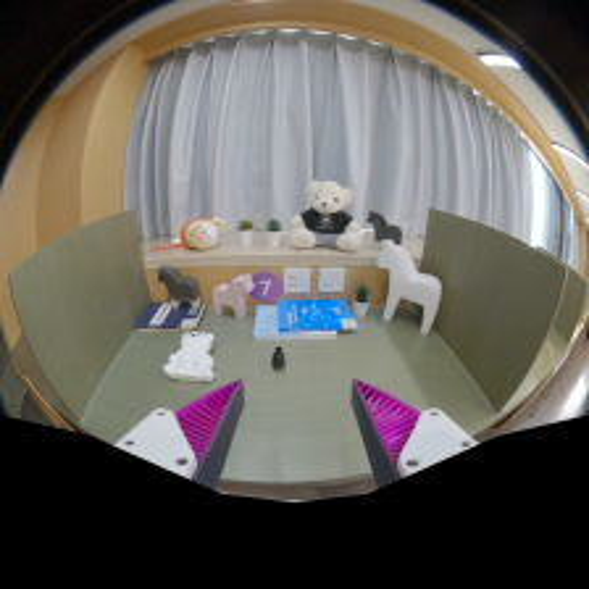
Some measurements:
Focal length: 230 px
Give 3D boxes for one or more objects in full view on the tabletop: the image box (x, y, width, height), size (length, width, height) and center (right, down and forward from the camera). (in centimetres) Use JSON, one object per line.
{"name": "small black bottle", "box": [271, 347, 16, 24], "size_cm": [3.3, 1.6, 4.7], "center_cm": [-3.7, 16.2, 54.1]}

